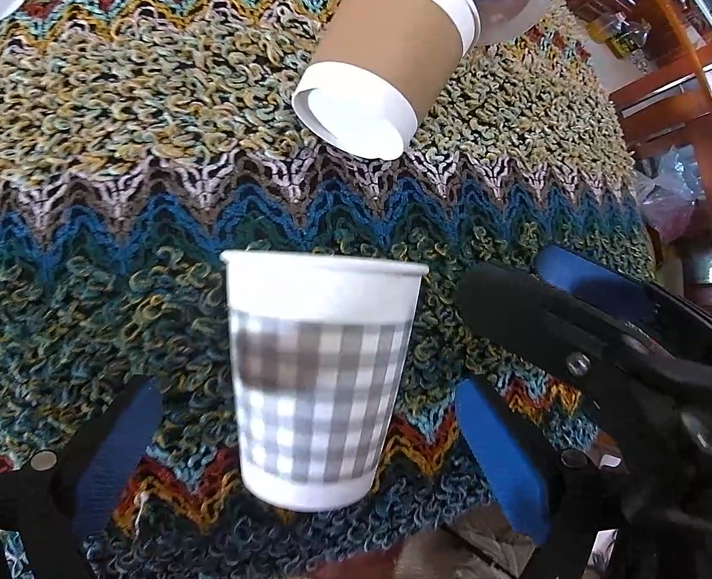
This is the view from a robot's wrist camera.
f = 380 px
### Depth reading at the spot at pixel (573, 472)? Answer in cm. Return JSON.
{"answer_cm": 7.0}

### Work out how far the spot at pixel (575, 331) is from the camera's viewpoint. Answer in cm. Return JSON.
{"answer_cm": 7.8}

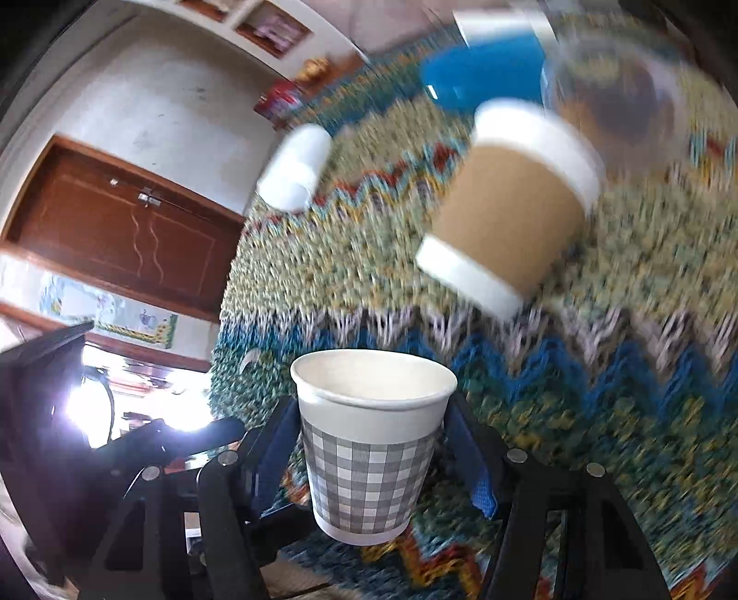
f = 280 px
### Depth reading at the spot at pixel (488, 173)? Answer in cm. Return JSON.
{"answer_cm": 9.4}

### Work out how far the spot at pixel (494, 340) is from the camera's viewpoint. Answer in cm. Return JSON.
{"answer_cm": 13.9}

